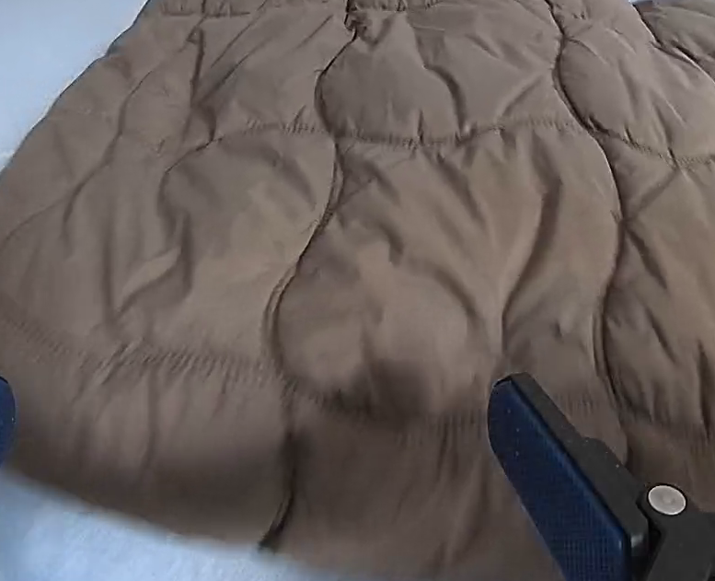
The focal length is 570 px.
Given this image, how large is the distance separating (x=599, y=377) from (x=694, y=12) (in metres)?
0.26

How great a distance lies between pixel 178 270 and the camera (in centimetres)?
16.1

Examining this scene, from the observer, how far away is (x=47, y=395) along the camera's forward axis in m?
0.14

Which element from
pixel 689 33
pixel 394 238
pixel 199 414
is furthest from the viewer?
pixel 689 33

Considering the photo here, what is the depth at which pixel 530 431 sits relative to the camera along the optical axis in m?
0.10

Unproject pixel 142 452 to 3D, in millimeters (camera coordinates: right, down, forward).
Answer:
(-56, 45, 142)

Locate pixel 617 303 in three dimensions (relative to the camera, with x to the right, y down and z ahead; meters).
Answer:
(0.079, 0.006, 0.159)

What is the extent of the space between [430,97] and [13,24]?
495 mm

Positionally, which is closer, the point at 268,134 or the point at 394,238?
the point at 394,238

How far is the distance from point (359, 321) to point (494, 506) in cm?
6.4

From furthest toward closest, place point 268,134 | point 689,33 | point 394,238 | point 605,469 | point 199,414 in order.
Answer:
point 689,33 > point 268,134 > point 394,238 > point 199,414 > point 605,469

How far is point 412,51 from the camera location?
21.2cm

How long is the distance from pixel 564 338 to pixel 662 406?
0.04 meters

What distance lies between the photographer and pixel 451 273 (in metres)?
0.16

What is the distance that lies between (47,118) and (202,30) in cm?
8.8

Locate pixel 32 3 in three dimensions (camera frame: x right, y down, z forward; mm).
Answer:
(-349, -312, 486)

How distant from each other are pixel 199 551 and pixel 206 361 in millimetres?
90

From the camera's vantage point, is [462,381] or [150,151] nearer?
[462,381]

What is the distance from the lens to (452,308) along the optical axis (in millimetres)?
155

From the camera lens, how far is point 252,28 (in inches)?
9.40

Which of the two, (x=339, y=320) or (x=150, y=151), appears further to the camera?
(x=150, y=151)

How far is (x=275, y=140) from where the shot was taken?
0.633ft

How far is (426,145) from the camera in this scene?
18.4 cm
